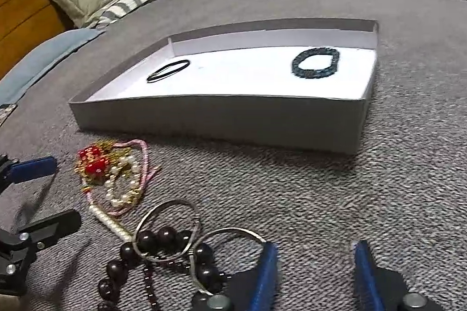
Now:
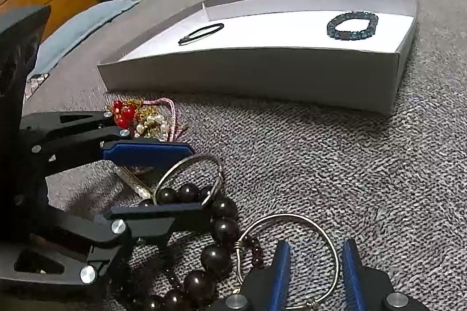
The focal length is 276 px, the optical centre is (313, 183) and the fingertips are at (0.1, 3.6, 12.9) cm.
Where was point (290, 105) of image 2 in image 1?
[262, 148]
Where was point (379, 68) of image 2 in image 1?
[345, 114]
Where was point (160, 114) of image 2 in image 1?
[132, 155]
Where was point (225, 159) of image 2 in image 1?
[202, 201]
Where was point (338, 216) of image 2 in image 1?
[315, 249]
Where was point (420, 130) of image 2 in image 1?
[385, 166]
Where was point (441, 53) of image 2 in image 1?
[401, 87]
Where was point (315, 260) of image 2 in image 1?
[297, 291]
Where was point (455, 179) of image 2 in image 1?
[420, 208]
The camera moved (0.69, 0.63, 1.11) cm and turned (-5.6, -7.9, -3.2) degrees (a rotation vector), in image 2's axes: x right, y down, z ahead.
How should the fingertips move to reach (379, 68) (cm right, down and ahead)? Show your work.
Same point in image 1: (345, 114)
Lens distortion: too large to triangulate
Estimated depth ≈ 11.6 cm
Right of the camera ≈ 3.0 cm
Down from the camera ≈ -5.3 cm
From the fingertips = (right, down, depth) − fingertips = (3.0, -5.3, 11.6) − (0.1, 3.6, 12.9) = (2.9, -8.9, -1.3) cm
Between the fingers? no
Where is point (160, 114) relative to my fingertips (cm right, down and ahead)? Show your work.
Same point in image 1: (132, 155)
Lens distortion: too large to triangulate
Estimated depth ≈ 17.2 cm
Right of the camera ≈ -11.1 cm
Down from the camera ≈ -5.0 cm
From the fingertips = (right, down, depth) − fingertips = (-11.1, -5.0, 17.2) − (0.1, 3.6, 12.9) = (-11.2, -8.6, 4.3) cm
Between the fingers? no
